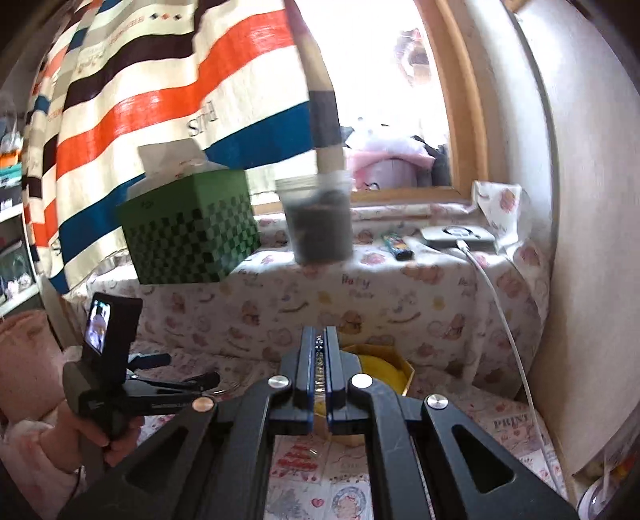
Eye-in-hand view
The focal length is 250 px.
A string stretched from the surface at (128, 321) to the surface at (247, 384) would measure nineteen centimetres.
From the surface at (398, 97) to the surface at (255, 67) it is thirty-one centimetres.
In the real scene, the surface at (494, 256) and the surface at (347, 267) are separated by eighteen centimetres, point to point.
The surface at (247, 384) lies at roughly thirty centimetres from the camera.
